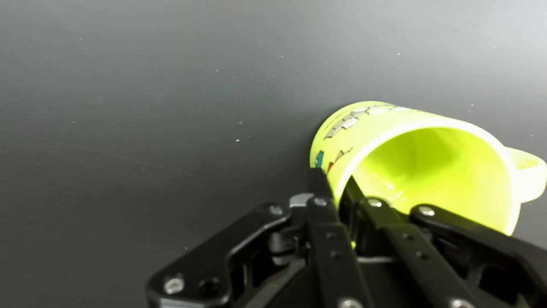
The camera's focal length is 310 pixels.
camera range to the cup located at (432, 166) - 193 mm
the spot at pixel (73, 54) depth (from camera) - 212 mm
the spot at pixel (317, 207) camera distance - 125 mm
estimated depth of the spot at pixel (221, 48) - 215 mm
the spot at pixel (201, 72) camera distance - 218 mm
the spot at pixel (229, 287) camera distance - 86 mm
